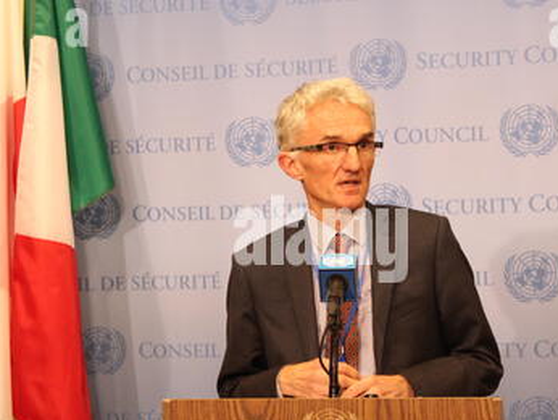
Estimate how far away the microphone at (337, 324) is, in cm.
231.8
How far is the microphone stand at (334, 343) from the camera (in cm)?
227.7
